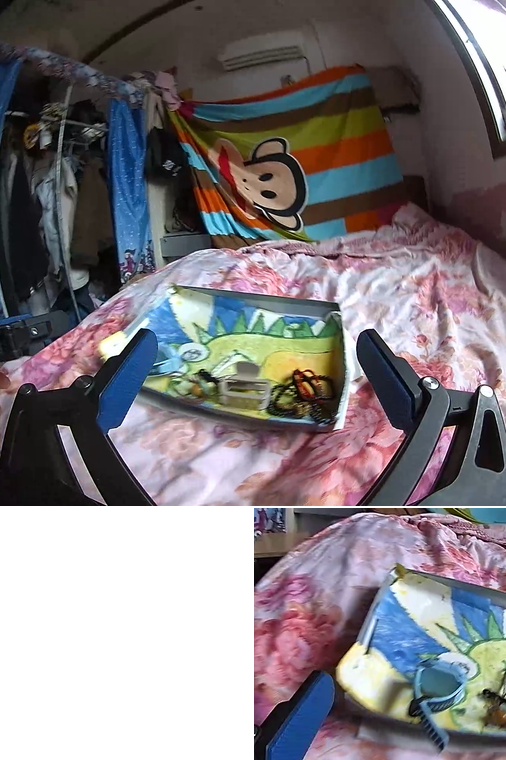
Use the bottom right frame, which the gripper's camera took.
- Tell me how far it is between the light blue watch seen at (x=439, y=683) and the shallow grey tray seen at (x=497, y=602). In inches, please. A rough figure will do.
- Roughly 9 inches in a straight line.
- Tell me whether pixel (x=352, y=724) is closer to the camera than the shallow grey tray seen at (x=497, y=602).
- yes
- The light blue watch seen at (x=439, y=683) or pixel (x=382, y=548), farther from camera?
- Probably pixel (x=382, y=548).
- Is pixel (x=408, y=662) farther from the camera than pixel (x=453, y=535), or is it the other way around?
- Pixel (x=453, y=535) is more distant.
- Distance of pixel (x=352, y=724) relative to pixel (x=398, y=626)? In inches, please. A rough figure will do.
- Approximately 6 inches.
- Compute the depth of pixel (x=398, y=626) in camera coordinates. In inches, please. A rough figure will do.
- 15 inches or so.
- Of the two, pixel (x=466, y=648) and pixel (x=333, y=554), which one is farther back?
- Pixel (x=333, y=554) is further away.
